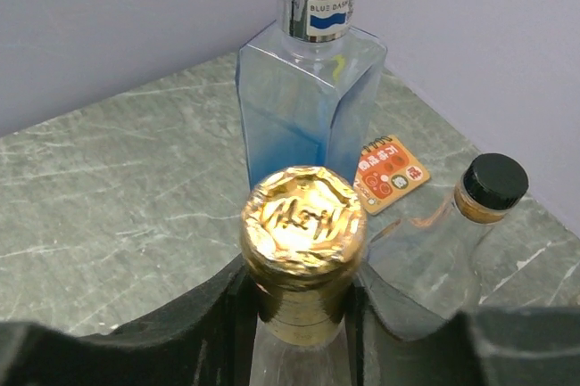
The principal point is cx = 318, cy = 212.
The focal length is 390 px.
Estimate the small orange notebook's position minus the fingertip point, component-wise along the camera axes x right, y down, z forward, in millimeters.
[98, -67, 341]
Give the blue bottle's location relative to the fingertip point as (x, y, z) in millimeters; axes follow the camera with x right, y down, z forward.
[3, -89, 29]
